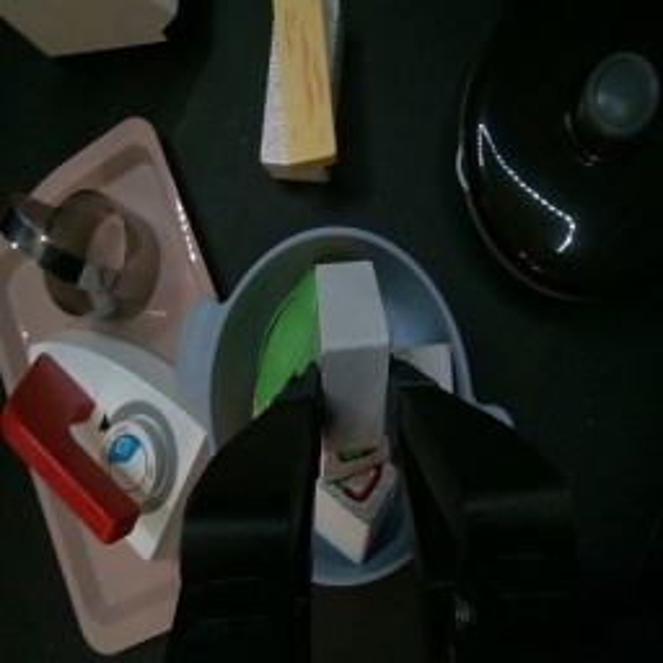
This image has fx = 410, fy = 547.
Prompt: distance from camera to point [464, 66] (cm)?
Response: approx. 29.3cm

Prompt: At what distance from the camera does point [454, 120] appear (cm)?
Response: approx. 29.2cm

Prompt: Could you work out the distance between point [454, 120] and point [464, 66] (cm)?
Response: approx. 3.1cm

